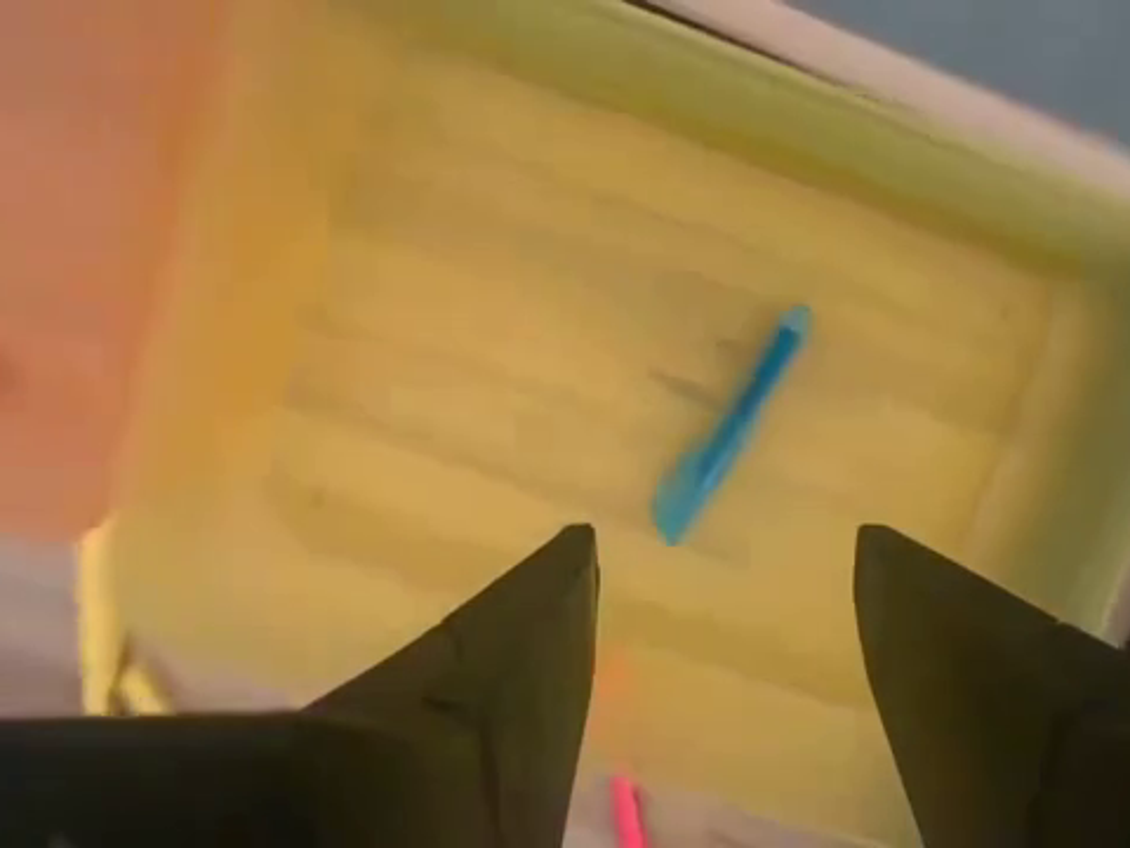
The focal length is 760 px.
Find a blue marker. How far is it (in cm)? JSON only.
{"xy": [730, 455], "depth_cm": 25.7}
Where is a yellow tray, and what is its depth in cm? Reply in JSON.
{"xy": [384, 472], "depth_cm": 25.6}
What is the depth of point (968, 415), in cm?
26.5
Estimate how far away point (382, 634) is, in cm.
26.6
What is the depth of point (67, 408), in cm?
24.7
